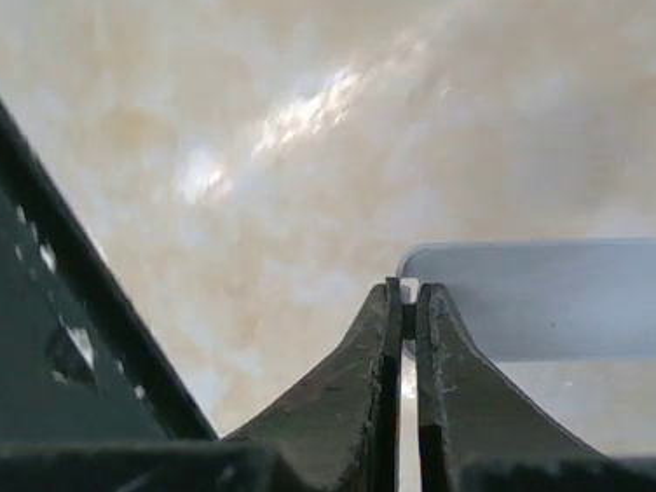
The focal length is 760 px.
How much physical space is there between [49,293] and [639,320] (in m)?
0.174

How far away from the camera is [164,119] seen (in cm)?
22.1

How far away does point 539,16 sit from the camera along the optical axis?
0.626 ft

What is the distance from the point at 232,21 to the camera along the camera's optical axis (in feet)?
0.688

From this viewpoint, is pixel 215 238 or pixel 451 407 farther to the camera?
pixel 215 238

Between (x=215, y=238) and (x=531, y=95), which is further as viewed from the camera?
(x=215, y=238)

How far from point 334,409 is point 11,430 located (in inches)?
7.83

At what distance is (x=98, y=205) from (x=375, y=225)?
0.083 metres

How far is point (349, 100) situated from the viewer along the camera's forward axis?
0.208 m

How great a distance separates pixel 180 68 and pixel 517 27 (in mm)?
94

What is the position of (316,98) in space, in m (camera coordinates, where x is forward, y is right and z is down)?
(0.210, -0.003, -0.041)

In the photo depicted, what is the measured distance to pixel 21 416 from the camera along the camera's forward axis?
25.4 cm

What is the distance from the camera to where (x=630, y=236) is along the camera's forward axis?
0.200 m

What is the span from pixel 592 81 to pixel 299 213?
9.0 centimetres

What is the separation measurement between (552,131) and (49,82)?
144 mm

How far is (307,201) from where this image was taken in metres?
0.218

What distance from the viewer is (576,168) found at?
0.199 metres

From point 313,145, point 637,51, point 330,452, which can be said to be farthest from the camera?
point 313,145

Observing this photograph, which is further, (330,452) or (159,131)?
(159,131)

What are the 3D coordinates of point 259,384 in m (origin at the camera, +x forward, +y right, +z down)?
(0.236, -0.020, 0.041)

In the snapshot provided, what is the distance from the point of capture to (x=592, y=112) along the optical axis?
194 millimetres

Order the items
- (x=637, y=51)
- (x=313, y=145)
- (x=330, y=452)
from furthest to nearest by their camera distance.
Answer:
1. (x=313, y=145)
2. (x=637, y=51)
3. (x=330, y=452)

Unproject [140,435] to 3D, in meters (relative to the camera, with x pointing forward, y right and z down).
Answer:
(0.248, -0.057, 0.058)
